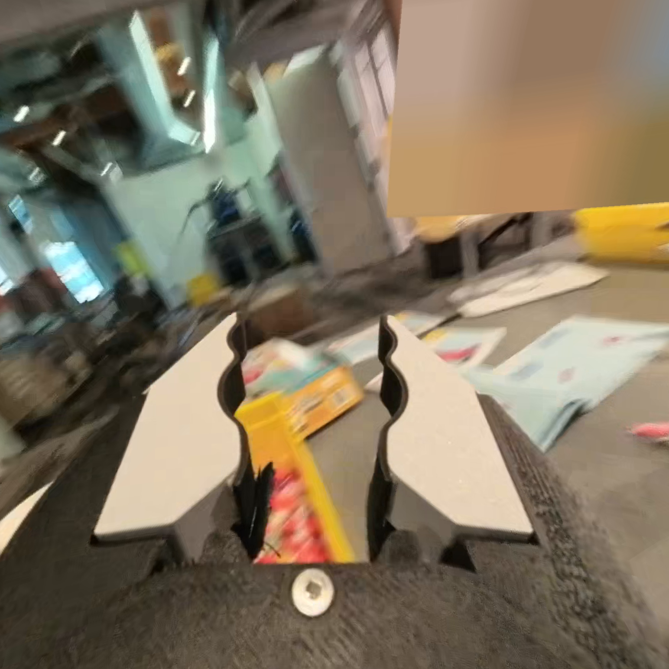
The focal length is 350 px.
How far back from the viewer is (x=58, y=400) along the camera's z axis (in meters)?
3.157

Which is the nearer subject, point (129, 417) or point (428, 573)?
point (428, 573)

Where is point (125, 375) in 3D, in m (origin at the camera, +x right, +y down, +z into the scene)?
(-2.251, 0.444, 3.597)

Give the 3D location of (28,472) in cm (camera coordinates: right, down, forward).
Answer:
(-215.8, 97.4, 228.3)

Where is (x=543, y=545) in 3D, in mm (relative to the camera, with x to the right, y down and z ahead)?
(36, 36, 60)

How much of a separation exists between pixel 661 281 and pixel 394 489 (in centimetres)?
69.7

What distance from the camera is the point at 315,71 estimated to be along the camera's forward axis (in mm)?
3979

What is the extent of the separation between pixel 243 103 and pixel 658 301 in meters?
5.509

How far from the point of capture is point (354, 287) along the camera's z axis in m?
4.012

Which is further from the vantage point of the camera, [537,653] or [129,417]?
[129,417]

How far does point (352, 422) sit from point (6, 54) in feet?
12.732

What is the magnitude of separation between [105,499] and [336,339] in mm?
700

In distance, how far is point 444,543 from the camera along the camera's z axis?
6.3 centimetres

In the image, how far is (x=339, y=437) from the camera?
1.472 feet

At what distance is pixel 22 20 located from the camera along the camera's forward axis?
2061 millimetres

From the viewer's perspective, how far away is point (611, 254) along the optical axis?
68.2 centimetres

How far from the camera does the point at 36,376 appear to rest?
308.3 cm

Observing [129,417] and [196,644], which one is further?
[129,417]

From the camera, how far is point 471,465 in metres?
0.073

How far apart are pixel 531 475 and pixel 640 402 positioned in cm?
38.9

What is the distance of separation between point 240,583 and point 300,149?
4.683 meters
